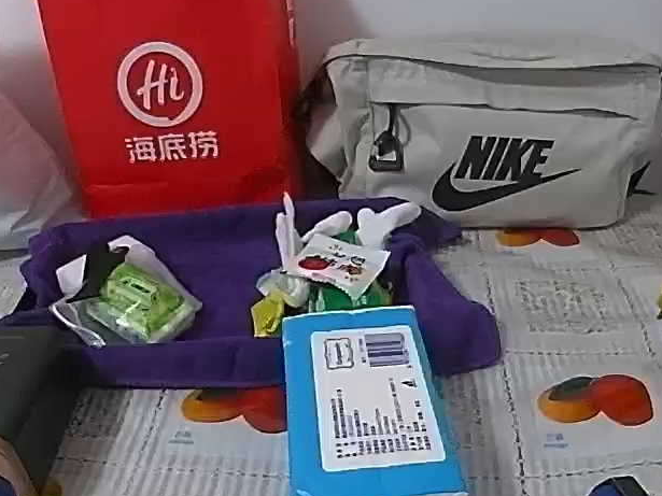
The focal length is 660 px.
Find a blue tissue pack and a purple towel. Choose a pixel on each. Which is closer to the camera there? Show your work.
Blue tissue pack: pixel (375, 476), depth ~ 32.6 cm
Purple towel: pixel (220, 252), depth ~ 62.5 cm
Comparison: 32.6 < 62.5
Closer to the camera: blue tissue pack
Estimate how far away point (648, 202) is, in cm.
67.0
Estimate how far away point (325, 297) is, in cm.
47.8
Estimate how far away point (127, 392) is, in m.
0.476
